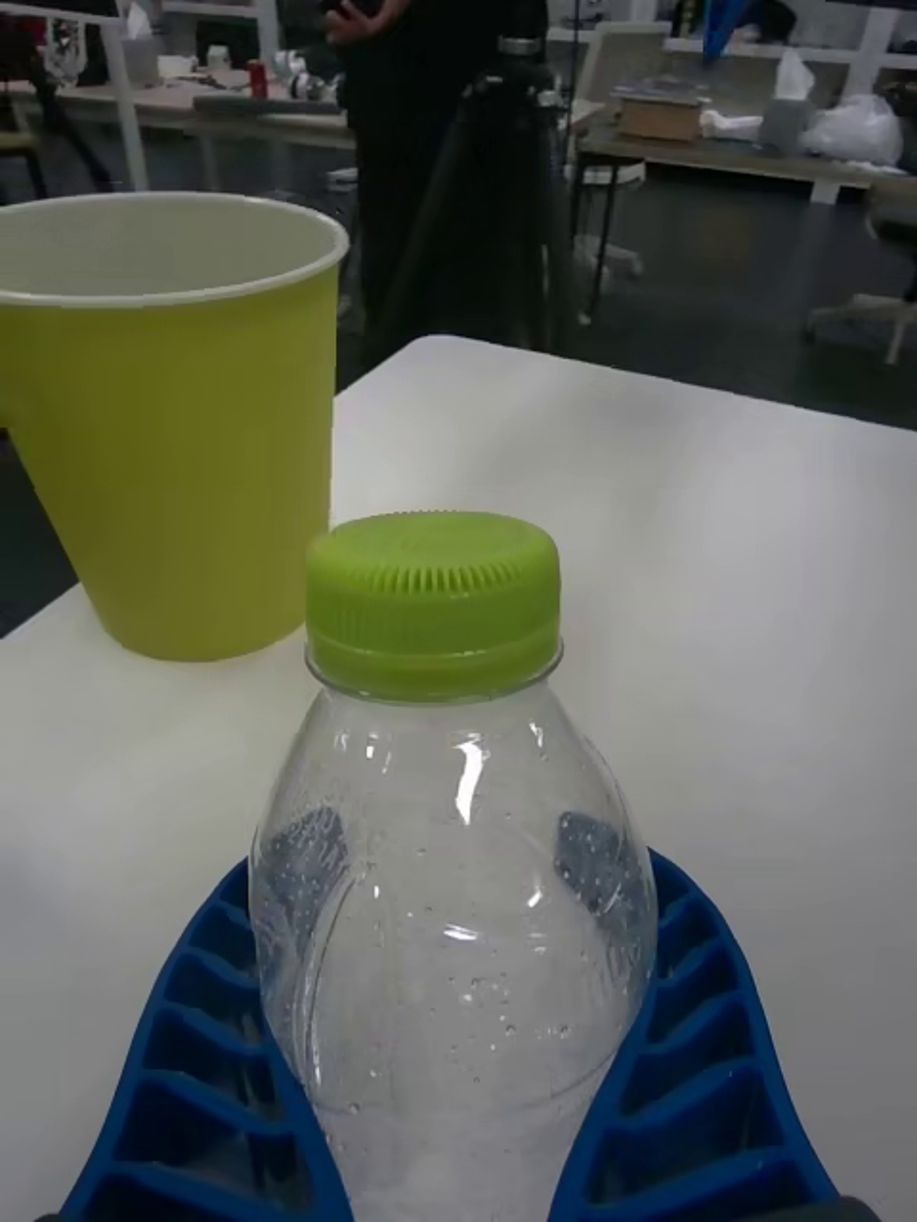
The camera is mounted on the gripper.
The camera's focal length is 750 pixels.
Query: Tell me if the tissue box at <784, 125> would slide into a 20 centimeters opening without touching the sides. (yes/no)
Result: Yes.
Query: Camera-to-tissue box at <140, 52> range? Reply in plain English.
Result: Relative to the camera, the tissue box at <140, 52> sits at a depth of 275 centimeters.
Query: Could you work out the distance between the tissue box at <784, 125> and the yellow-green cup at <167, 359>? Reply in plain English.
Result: The distance of the tissue box at <784, 125> from the yellow-green cup at <167, 359> is about 268 centimeters.
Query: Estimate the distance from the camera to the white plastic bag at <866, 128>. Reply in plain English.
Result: Measured from the camera, the white plastic bag at <866, 128> is 216 centimeters away.
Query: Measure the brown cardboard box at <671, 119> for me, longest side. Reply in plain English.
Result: The true length of the brown cardboard box at <671, 119>, not its pixel size, is 24 centimeters.
